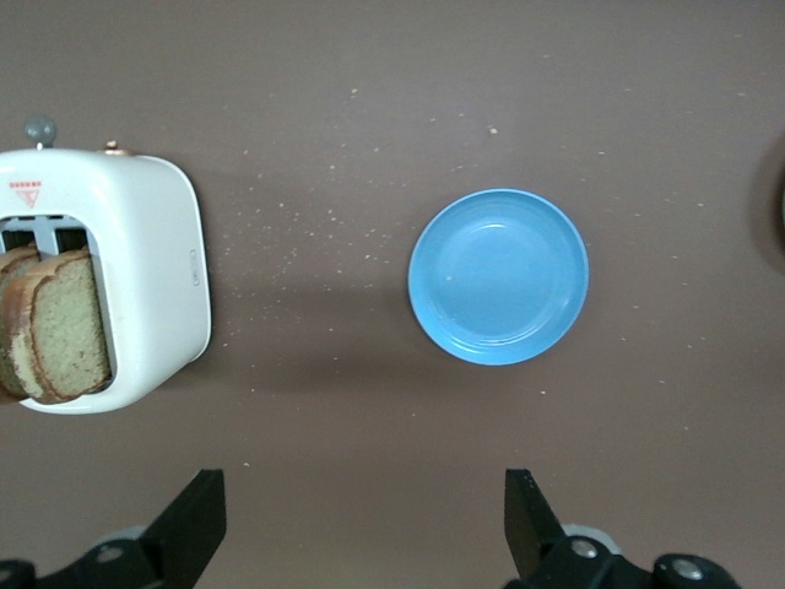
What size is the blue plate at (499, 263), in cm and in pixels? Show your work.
Actual size ≈ 19.8 cm
Edges: (409, 277), (588, 277)
Size in the image = 588 - 409 = 179 px
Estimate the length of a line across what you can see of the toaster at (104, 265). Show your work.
Actual size ≈ 21.1 cm
Edges: (91, 152), (121, 406)
Size in the image = √((121 - 91)² + (406 - 152)²) = 256 px
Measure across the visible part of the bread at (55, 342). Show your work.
Actual size ≈ 10.4 cm
Edges: (41, 262), (66, 401)
Size in the image = √((66 - 41)² + (401 - 262)²) = 141 px
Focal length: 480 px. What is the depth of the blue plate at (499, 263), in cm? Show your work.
Distance from the camera = focal length · actual size / size in the image = 480 · 19.8 / 179 = 53.1 cm
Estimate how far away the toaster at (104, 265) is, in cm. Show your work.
Distance from the camera = focal length · actual size / size in the image = 480 · 21.1 / 256 = 39.6 cm
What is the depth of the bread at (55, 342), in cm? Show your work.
Distance from the camera = focal length · actual size / size in the image = 480 · 10.4 / 141 = 35.4 cm
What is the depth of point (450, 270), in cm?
53.7
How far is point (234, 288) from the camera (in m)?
0.549
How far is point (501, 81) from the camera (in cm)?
50.3
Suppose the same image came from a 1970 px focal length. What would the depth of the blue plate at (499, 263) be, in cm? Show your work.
Distance from the camera = focal length · actual size / size in the image = 1970 · 19.8 / 179 = 217.9 cm
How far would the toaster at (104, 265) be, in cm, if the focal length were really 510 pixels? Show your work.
Distance from the camera = focal length · actual size / size in the image = 510 · 21.1 / 256 = 42.0 cm
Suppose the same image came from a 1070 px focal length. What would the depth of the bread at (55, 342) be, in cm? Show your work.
Distance from the camera = focal length · actual size / size in the image = 1070 · 10.4 / 141 = 78.9 cm
